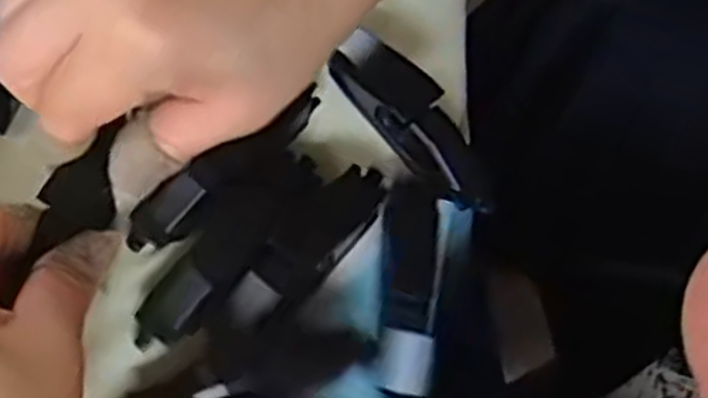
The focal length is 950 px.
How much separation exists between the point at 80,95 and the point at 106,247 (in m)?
0.054

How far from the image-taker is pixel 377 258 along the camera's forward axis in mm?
317

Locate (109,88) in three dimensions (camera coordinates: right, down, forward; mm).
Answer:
(-68, -31, 264)

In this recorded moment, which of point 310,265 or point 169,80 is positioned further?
point 310,265

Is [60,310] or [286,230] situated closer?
[60,310]

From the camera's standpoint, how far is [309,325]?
0.298 m

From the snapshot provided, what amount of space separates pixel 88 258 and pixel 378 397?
100 millimetres

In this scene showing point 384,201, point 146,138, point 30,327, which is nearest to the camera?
point 30,327

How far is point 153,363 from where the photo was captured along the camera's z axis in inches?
11.88

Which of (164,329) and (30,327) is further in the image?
(164,329)

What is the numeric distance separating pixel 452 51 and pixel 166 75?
0.132 metres

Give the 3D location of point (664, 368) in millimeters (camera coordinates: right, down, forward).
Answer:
(132, 73, 414)

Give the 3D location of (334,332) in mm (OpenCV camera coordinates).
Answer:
(-6, 42, 298)

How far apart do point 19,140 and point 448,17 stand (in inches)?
6.26

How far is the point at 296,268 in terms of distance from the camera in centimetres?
30.6

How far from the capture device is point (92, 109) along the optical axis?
0.269m

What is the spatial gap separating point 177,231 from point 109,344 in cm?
4.3

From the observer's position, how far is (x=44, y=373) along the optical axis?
0.819ft

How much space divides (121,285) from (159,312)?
2.1 cm

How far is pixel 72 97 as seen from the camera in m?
0.266

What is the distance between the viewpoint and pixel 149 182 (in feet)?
0.972

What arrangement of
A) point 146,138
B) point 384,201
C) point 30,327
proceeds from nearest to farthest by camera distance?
point 30,327, point 146,138, point 384,201

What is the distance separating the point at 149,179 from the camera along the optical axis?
29.6cm
